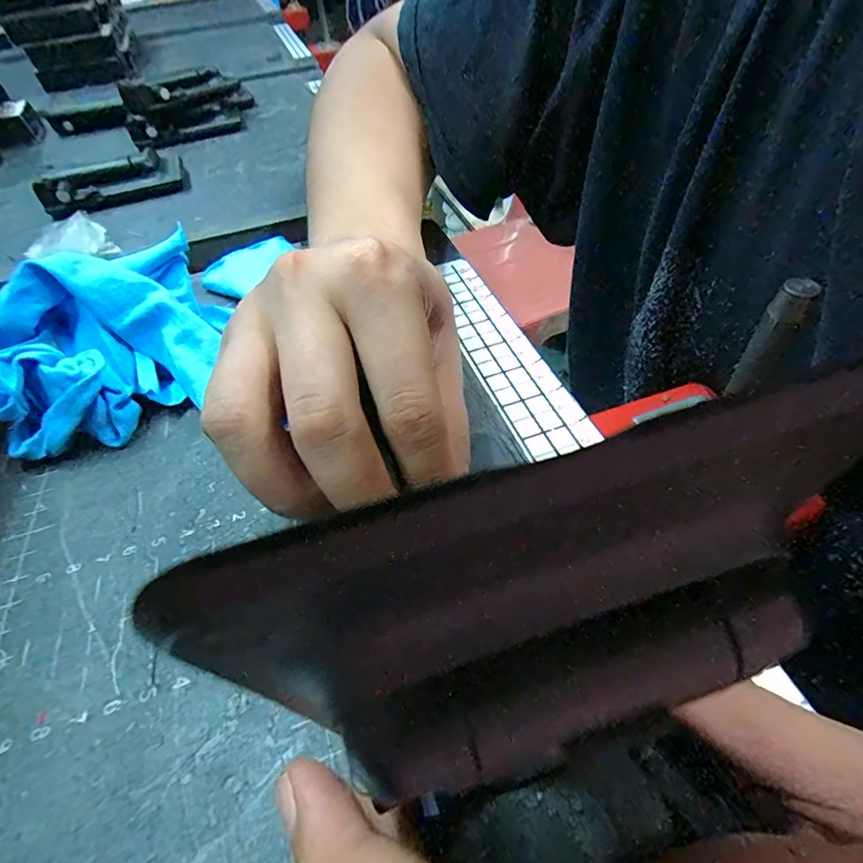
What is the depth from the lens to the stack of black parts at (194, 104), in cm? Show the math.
Edge pixels: (125, 120), (254, 98)
Physical size across the line of sight ≈ 13.6 cm
Size in pixels = sqrt((254 - 125)^2 + (120 - 98)^2) = 131 px
Focal length ≈ 460 px
Distance from the camera = focal length * physical size / size in pixels = 460 * 13.6 / 131 = 47.8 cm
